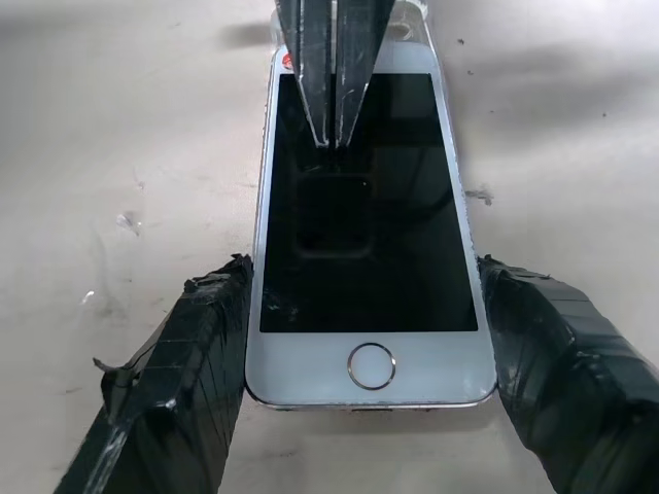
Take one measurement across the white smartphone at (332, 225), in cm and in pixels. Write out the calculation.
True size ≈ 5.4 cm
Edge pixels: (257, 227), (468, 223)
Size in pixels = √((468 - 257)² + (227 - 223)²) = 211 px
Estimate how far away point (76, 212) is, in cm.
12.5
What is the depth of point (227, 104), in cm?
13.9
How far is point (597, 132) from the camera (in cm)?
13.2
